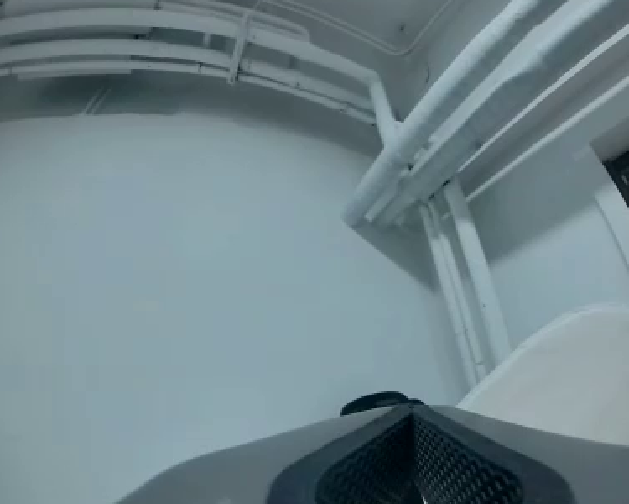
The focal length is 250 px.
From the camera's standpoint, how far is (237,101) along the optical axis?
5.253ft

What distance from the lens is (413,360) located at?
113.3cm

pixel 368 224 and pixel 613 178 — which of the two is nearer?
pixel 613 178

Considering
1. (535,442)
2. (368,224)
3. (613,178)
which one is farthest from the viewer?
(368,224)

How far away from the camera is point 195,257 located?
3.554 ft

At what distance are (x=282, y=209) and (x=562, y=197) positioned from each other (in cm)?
129.2

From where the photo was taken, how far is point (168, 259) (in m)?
1.046

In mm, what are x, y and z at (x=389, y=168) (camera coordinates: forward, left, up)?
(1066, -312, 372)

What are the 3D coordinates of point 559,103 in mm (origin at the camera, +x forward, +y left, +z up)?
(679, -958, 695)

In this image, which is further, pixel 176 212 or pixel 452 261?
pixel 176 212

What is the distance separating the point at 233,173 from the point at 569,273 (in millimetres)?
1607

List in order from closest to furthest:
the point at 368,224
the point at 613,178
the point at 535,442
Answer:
1. the point at 535,442
2. the point at 613,178
3. the point at 368,224

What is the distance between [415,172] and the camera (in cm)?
114.0

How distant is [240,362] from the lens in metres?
0.943

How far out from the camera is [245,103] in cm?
161.7

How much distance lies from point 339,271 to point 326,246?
147 millimetres

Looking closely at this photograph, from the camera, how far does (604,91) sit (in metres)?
0.498

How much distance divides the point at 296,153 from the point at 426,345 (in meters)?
1.338

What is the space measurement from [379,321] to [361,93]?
4.521 feet

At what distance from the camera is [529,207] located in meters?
0.855

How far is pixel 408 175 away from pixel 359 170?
0.532 m

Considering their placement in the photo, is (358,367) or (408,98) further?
(408,98)

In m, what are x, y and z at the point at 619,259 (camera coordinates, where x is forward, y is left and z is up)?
(0.466, -1.027, 0.010)
